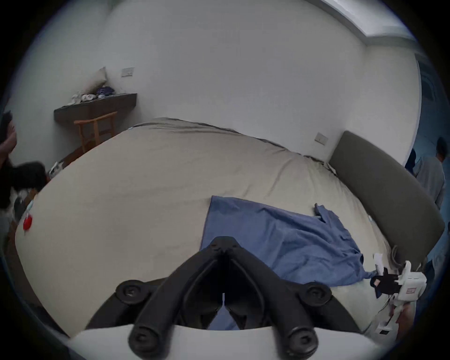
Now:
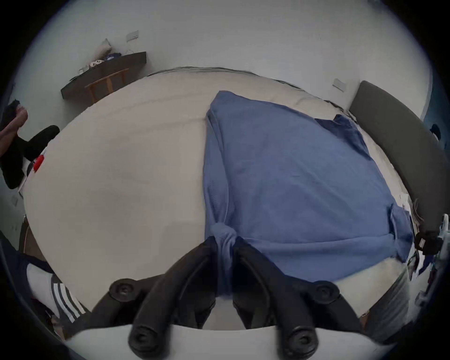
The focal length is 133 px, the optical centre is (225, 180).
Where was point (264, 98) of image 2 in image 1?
[240, 188]
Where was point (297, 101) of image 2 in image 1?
[274, 178]
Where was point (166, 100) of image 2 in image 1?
[141, 200]
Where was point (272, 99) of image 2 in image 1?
[248, 188]
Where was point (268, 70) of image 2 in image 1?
[251, 128]
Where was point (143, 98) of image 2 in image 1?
[120, 185]
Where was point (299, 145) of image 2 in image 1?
hidden
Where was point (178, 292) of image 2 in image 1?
on the gripper
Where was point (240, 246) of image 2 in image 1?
on the gripper
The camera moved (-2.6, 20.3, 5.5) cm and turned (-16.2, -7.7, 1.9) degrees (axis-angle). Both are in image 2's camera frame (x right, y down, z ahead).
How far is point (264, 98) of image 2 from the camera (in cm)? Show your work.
Match in image 1: (240, 188)
Lens distortion: too large to triangulate
Depth ≈ 43.8 cm
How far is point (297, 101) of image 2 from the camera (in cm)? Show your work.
Match in image 1: (274, 178)
Lens distortion: too large to triangulate
Depth ≈ 53.0 cm
